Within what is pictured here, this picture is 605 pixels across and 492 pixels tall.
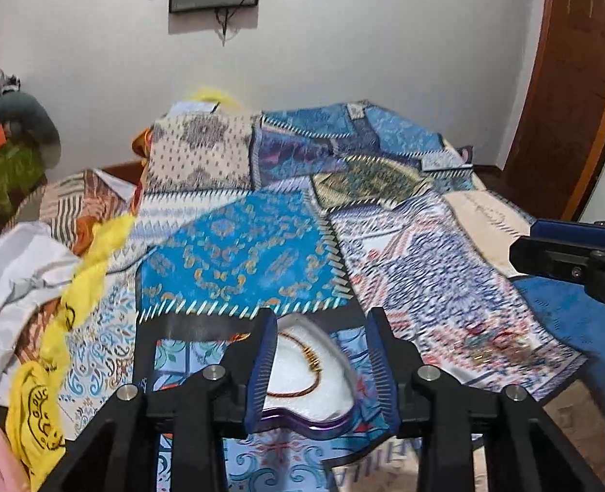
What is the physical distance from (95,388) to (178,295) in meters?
0.137

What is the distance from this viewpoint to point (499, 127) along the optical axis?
1.753m

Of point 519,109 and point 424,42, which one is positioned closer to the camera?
point 424,42

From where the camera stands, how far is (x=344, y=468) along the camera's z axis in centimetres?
16.1

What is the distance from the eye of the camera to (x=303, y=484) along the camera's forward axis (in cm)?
15.1

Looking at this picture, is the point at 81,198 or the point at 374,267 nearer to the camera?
the point at 374,267

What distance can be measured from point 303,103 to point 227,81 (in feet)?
1.341

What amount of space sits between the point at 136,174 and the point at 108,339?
2.412 ft

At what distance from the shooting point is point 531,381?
0.159 m

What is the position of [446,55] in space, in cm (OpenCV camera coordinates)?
(82.5, -112.0, 133.7)

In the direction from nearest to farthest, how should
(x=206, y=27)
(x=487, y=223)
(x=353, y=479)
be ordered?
1. (x=353, y=479)
2. (x=487, y=223)
3. (x=206, y=27)

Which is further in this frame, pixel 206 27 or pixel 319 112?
pixel 206 27

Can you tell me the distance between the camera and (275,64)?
1.245 m

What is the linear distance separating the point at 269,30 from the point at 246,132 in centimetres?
90.2

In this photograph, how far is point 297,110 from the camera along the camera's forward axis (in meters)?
0.827

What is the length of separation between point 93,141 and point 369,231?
1551 mm

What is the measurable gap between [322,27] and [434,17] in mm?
665

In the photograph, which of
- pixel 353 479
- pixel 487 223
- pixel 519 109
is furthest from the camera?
pixel 519 109

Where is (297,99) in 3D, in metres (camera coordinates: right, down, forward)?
(-0.036, -0.747, 1.391)

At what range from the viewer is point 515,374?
0.171 metres

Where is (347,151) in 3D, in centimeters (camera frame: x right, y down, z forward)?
(10.5, -22.6, 68.5)

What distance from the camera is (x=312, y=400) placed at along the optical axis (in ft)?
0.615

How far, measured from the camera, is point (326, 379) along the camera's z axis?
20.0cm
